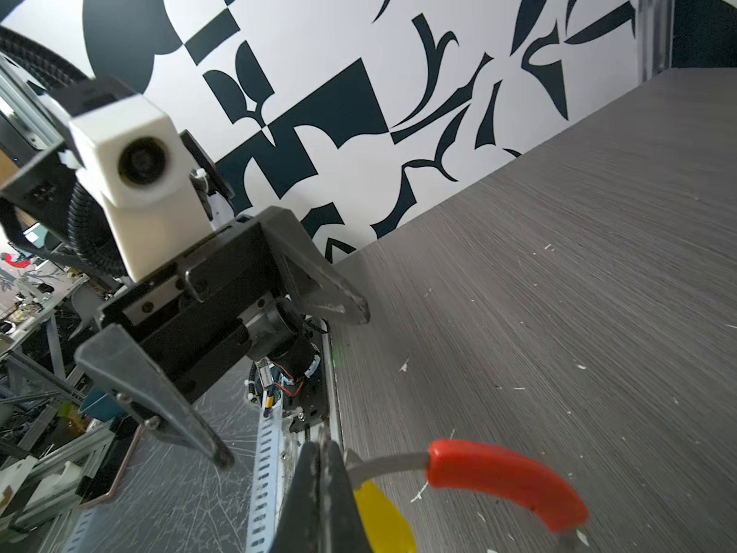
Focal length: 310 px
(1) What's the camera depth reading for the spot at 372,195?
Solution: 70.4cm
(2) Is the spot at 212,286 farther from the camera than the spot at 344,81, or is it the other way around?
Solution: The spot at 344,81
(3) Could you work out the distance between the spot at 295,514 and the spot at 372,195?
Solution: 67.7cm
(4) What is the true 3D distance from the spot at 344,81 to the spot at 142,202?
Solution: 56.3cm
(5) Determine the distance from the spot at 253,498 to the spot at 285,55.
Solution: 65.1cm
(6) How far into the scene is the spot at 253,498, counting from the camera?
Solution: 35.9cm
(7) Depth order question: does the spot at 295,514 come after the spot at 285,55 going away from the camera? Return a boolean.
Solution: False
